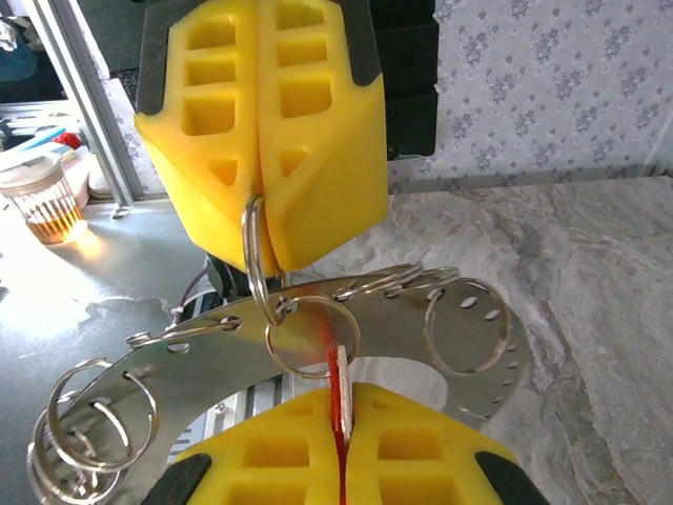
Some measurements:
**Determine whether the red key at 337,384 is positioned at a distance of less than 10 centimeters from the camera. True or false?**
true

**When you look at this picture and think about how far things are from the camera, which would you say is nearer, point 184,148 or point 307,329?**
point 184,148

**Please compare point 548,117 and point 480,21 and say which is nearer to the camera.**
point 480,21

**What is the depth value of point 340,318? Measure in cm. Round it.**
11 centimeters

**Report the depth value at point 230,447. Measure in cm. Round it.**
7 centimeters

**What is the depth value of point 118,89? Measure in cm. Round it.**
64 centimeters

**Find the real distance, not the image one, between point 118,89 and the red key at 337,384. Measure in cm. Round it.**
72 centimeters

